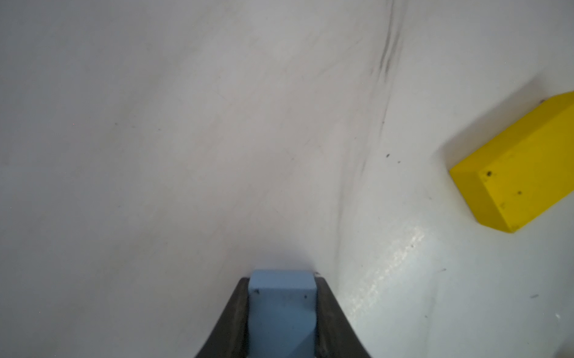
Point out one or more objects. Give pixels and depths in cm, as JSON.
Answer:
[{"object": "light blue block", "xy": [283, 316], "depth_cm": 8.3}]

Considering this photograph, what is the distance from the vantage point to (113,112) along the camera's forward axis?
0.093 metres

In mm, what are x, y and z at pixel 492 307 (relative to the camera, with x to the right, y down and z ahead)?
(98, 57, 101)

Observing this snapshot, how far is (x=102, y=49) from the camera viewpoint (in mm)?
92

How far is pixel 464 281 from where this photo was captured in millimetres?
100

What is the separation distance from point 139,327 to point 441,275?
146 millimetres

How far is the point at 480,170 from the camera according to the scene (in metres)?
0.085

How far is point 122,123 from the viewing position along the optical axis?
93mm

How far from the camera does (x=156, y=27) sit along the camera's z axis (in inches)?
3.62

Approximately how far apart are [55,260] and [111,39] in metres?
0.101

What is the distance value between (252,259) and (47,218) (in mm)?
98

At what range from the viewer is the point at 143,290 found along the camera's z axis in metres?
0.097

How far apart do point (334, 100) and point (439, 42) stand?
54 mm

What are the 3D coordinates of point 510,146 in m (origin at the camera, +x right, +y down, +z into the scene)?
(0.092, -0.013, 0.086)

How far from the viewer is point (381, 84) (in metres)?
0.095
